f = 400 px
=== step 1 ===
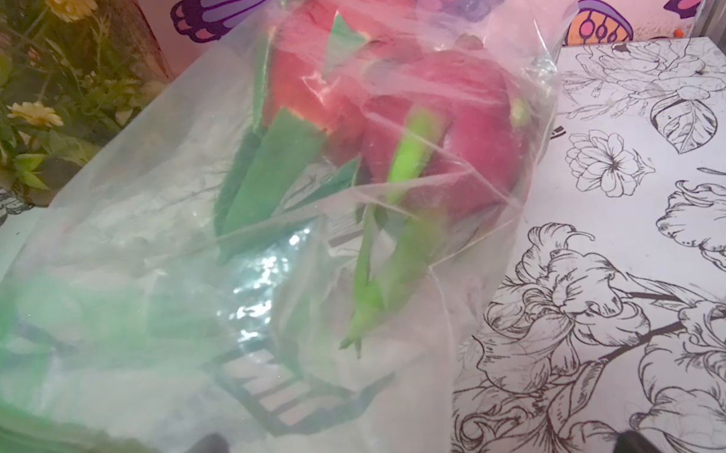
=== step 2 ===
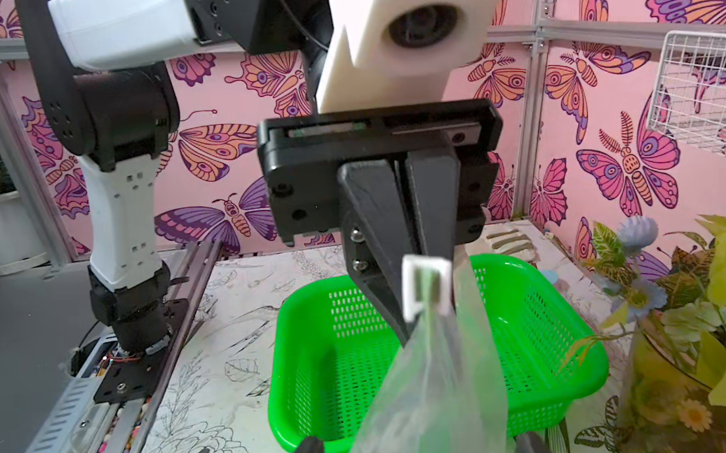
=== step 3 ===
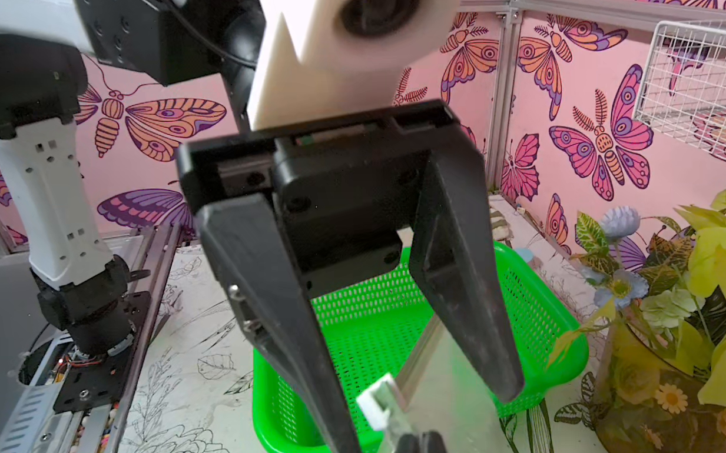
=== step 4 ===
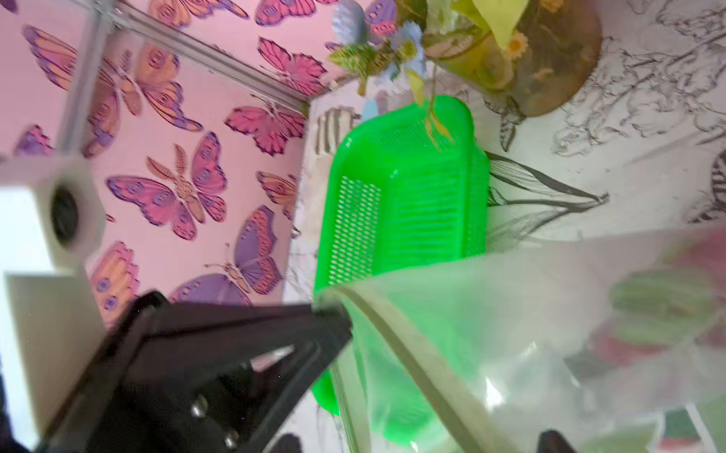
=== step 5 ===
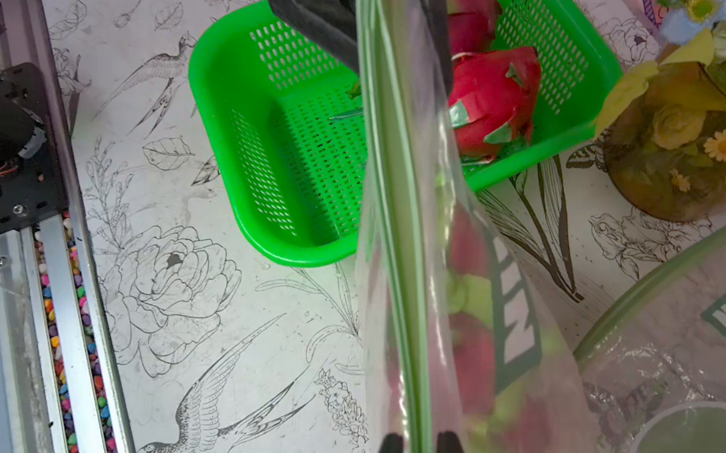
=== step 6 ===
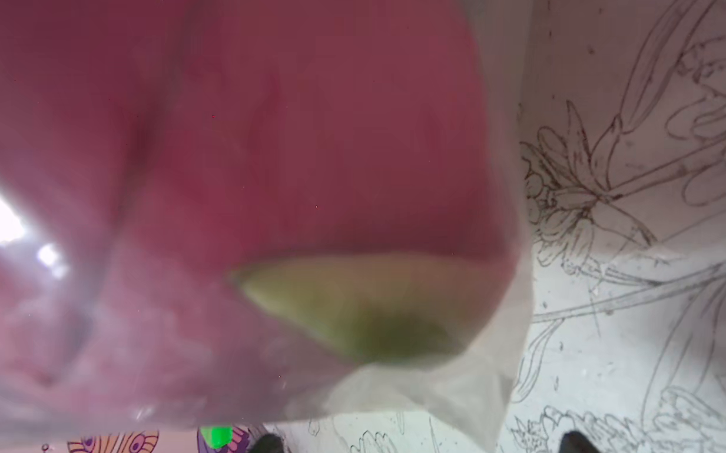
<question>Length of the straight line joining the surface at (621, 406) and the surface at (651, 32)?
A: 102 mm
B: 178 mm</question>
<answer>A</answer>
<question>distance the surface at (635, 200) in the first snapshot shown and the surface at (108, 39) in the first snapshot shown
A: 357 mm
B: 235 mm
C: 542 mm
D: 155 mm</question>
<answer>A</answer>
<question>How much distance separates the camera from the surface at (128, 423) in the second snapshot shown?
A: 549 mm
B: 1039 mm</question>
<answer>A</answer>
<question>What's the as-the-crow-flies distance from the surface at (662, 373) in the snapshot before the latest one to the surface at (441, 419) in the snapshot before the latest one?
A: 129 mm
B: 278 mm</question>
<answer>B</answer>
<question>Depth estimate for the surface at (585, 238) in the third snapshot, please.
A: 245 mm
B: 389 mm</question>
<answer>B</answer>
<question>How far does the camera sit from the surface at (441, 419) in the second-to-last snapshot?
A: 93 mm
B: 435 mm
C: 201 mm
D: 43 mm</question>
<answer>A</answer>
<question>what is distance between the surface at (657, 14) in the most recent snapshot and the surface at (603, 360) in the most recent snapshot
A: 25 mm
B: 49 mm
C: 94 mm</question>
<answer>C</answer>
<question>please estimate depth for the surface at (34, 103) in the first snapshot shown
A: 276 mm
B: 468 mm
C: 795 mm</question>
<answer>A</answer>
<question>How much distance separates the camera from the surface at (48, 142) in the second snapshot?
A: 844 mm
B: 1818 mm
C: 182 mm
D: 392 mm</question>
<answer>A</answer>
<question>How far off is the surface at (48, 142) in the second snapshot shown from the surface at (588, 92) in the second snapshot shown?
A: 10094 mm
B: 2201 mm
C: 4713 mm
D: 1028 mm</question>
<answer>D</answer>
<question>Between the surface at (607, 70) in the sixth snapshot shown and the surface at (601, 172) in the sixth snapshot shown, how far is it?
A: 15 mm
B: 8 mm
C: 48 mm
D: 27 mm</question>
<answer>D</answer>
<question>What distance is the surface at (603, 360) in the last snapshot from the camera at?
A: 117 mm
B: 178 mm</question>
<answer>A</answer>
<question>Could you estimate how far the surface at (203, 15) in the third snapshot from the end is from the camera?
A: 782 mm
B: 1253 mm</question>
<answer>A</answer>
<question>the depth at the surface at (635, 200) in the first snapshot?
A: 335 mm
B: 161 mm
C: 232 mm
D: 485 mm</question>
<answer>C</answer>
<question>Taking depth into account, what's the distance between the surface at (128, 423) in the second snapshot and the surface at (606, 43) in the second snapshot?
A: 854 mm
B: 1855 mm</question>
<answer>A</answer>
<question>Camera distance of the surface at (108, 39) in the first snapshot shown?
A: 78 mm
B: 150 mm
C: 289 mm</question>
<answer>C</answer>
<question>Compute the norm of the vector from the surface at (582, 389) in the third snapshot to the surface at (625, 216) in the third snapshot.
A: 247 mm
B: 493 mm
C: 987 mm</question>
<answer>A</answer>
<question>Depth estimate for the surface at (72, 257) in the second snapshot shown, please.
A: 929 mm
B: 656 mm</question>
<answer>A</answer>
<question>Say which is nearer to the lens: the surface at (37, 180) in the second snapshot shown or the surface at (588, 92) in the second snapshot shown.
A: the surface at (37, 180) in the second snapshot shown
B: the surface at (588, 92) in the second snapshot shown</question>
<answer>B</answer>
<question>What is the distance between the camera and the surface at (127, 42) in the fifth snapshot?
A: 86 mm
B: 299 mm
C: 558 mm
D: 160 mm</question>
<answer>C</answer>
